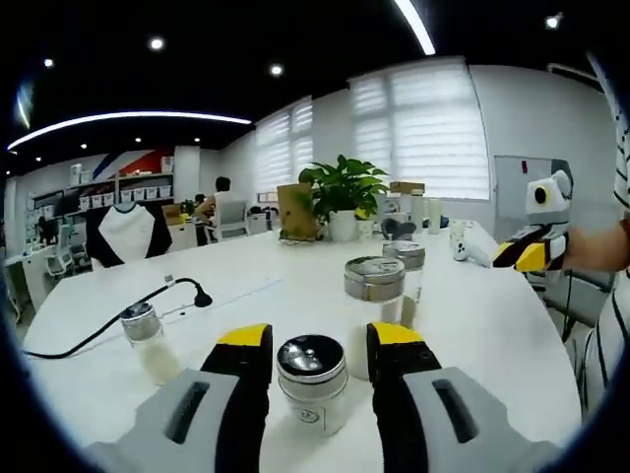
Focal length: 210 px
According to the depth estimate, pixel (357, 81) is 230 centimetres from the camera.
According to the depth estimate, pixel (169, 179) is 364 centimetres from the camera.
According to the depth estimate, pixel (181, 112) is 237 centimetres from the camera.
